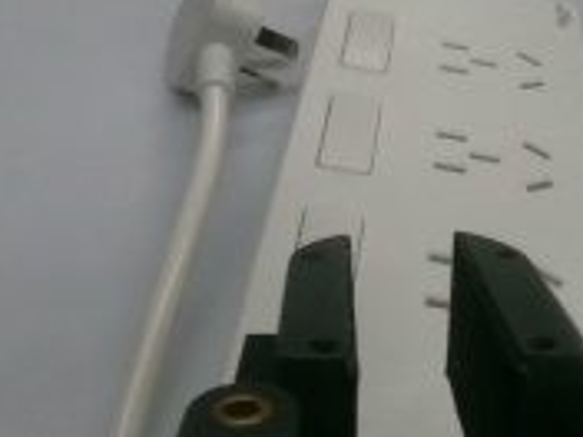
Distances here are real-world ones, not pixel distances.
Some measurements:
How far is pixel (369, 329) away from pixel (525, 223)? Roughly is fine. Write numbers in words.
Two inches
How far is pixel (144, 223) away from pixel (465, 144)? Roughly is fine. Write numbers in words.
Three inches
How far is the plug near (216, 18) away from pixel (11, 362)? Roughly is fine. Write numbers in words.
Four inches
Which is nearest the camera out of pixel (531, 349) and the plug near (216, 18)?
Pixel (531, 349)
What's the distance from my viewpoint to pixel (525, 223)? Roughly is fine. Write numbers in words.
Seven inches
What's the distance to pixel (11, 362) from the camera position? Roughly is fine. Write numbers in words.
Six inches
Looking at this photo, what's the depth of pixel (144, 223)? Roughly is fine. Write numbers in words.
Eight inches
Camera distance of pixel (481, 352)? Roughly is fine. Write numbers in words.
Three inches
